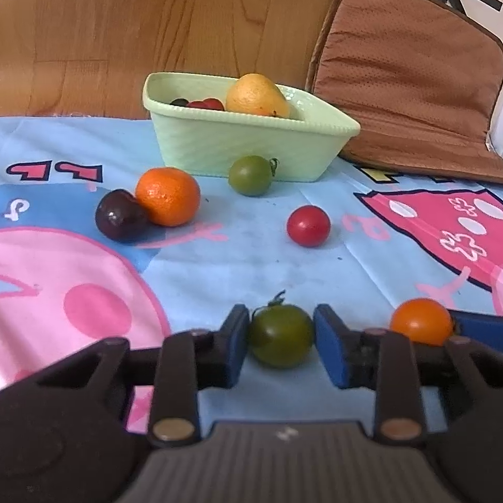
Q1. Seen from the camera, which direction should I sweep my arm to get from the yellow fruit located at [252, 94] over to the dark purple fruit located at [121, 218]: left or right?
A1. left

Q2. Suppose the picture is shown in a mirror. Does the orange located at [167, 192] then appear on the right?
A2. yes

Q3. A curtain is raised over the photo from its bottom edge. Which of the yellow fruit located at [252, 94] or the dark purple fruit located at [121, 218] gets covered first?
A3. the dark purple fruit

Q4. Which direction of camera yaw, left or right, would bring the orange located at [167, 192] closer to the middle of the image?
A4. left

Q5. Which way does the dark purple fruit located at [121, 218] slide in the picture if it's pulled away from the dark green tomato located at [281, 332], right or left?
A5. left

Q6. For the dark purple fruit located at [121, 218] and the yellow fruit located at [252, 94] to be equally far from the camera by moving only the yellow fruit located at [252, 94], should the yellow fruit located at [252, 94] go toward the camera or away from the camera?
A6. toward the camera

